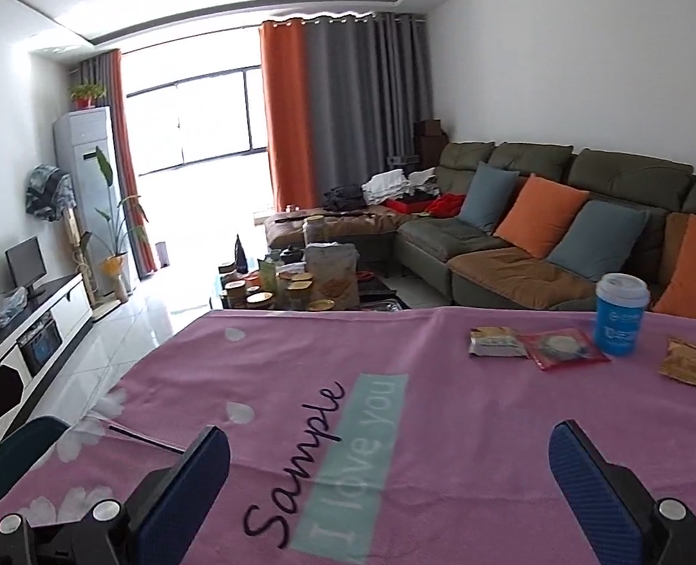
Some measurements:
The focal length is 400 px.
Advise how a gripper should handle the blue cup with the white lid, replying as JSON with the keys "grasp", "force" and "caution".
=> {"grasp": "close around the sides of the cup below the lid", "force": "gentle", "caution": "keep it upright in case there is liquid inside"}
What's the distance to the spot at [139, 277] from the camera position? Report lengths in feet. Number only.
=> 11.7
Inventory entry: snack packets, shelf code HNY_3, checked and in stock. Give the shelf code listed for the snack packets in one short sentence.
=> The shelf code is HNY_3.
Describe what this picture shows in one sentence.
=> A living room with a cushioned sofa, orange and grey curtains and a cluttered low table is seen beyond a covered table holding a cup and small packets, with two gripper fingers in the foreground.
What's the extra depth of the spot at [98, 354] beyond the spot at [349, 554]? Report lengths in feet. Number only.
=> 6.5
Quick one: depth of the pink tablecloth at pixel [449, 402]? Report lengths in feet. Number only.
=> 1.0
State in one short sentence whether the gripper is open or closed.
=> The gripper is open.
